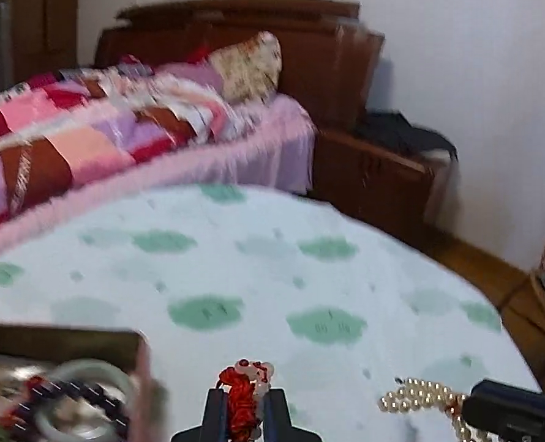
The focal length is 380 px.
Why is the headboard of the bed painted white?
The headboard isn't white; it's dark brown.

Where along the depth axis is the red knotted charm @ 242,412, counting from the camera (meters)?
0.11

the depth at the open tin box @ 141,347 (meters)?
0.22

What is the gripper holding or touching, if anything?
A bunch of red and pale beads, it seems

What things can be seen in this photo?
Bed, blanket, pillows, bedside cabinet, spotted surface, beads, open box, gripper

